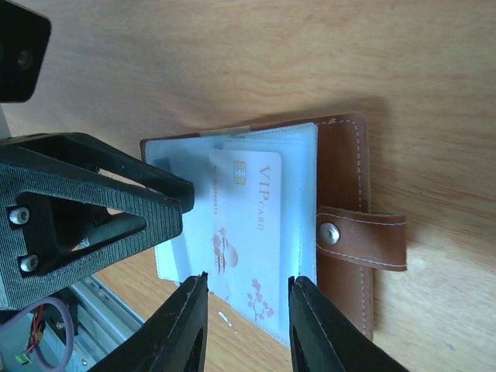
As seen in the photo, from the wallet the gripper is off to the left.
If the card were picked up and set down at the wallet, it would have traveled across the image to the right.
